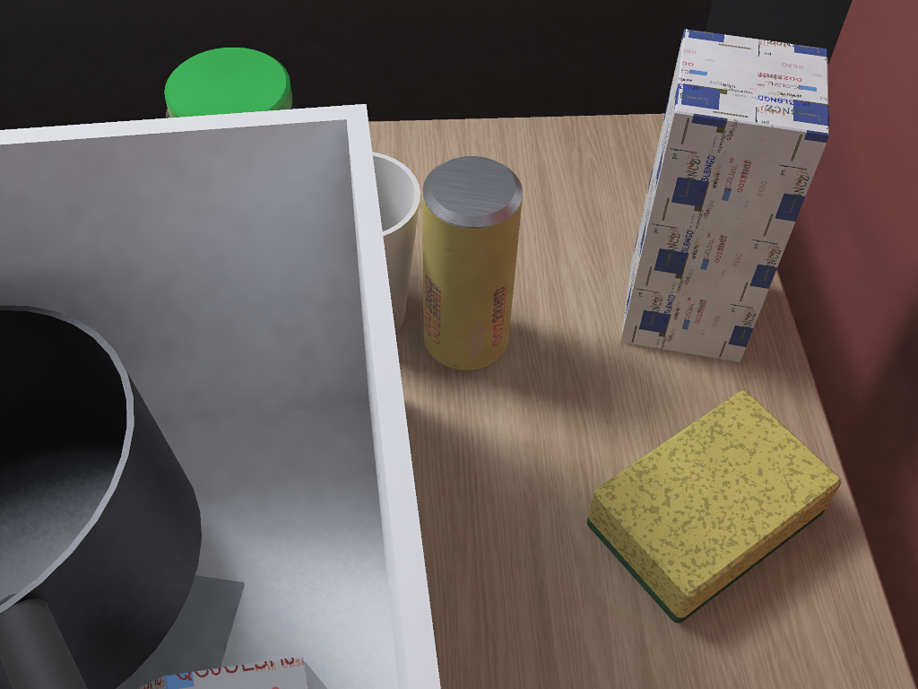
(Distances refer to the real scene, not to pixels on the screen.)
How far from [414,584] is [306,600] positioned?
243mm

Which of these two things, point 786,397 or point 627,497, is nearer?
point 627,497

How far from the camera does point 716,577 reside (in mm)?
530

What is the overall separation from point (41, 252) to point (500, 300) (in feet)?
0.801

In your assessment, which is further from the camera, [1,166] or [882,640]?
[882,640]

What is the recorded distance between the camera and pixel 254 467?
0.598 meters

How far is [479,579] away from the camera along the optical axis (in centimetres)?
56.3

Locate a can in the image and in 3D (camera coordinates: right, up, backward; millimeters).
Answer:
(469, 260), at (6, 45, -562)

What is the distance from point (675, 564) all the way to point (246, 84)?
1.124 ft

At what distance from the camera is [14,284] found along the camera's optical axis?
0.507m

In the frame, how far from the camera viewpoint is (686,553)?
53.5 cm

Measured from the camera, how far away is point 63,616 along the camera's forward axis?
0.411 metres

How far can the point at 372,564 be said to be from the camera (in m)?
0.564

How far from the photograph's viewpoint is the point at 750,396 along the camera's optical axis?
1.954ft

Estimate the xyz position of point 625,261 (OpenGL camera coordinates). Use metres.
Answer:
(0.111, 0.055, -0.705)

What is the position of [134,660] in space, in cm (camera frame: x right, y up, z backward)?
(-14.3, -13.9, -46.3)

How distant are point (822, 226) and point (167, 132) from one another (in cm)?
54.1

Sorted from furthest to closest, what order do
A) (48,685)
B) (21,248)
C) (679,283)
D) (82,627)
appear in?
(679,283) → (21,248) → (82,627) → (48,685)
